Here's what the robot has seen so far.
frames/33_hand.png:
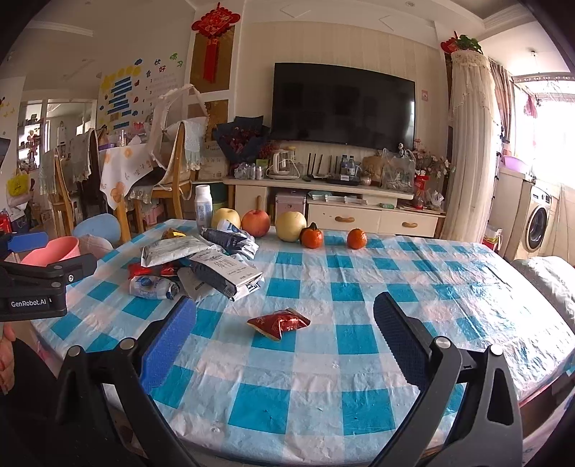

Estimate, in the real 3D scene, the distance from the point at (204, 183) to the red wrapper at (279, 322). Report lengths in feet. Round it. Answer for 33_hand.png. ~5 feet
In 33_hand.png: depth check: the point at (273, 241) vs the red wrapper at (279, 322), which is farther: the point at (273, 241)
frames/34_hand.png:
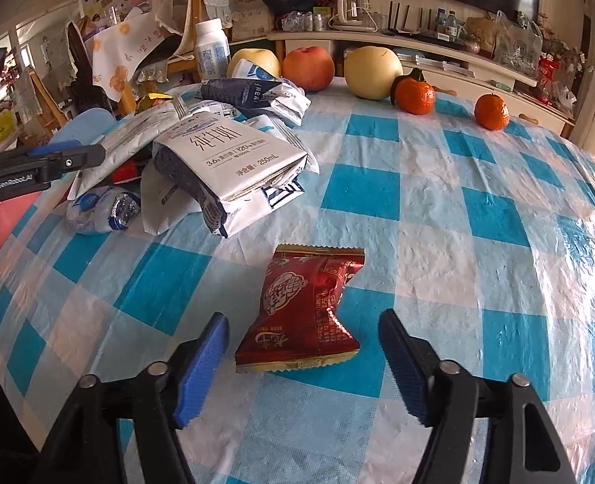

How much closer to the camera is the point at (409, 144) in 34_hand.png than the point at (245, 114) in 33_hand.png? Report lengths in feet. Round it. 5 feet
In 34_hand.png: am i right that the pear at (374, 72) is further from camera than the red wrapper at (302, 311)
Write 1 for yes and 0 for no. 1
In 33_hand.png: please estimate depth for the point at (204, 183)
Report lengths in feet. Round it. ~5 feet
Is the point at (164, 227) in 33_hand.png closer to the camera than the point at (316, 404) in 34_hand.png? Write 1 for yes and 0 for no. 0
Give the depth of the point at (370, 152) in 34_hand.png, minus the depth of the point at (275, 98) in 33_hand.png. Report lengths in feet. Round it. -4 feet
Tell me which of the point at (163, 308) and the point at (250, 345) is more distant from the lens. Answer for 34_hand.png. the point at (163, 308)
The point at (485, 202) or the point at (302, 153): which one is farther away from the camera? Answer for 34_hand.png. the point at (485, 202)
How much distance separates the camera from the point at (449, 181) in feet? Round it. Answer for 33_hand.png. ~5 feet
